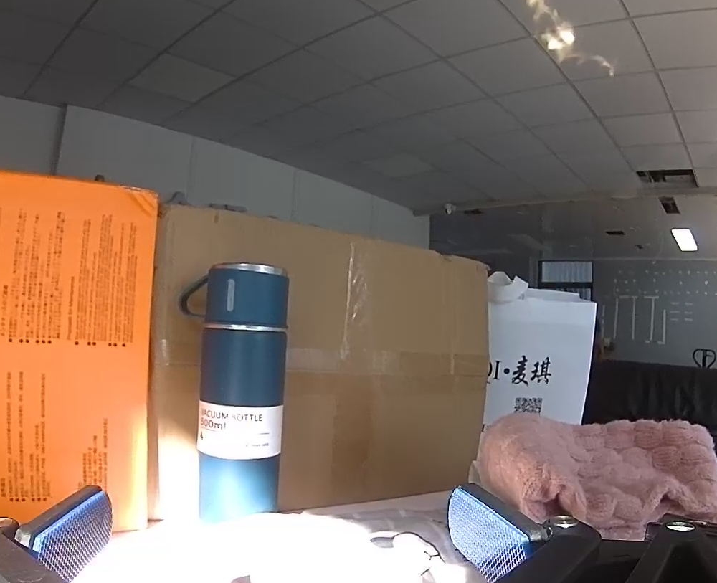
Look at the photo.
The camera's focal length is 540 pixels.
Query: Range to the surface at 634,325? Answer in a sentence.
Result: From the lens, the surface at 634,325 is about 18.2 feet away.
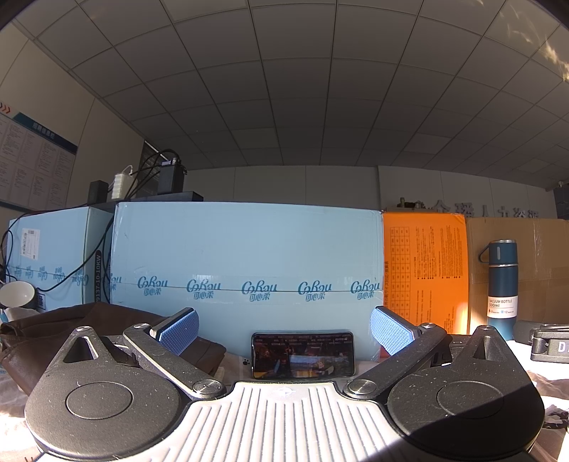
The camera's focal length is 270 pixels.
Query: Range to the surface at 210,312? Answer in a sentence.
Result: From the lens, the surface at 210,312 is about 1.3 feet away.
